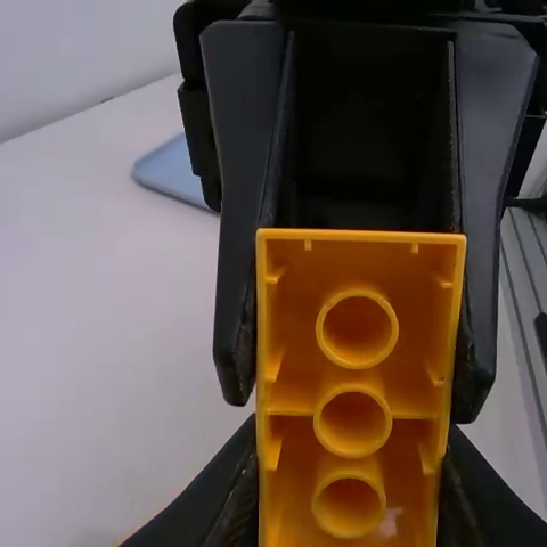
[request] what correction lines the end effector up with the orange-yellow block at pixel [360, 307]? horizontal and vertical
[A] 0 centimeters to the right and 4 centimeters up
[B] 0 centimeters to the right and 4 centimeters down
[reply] A
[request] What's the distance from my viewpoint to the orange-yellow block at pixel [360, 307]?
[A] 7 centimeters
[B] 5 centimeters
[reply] A
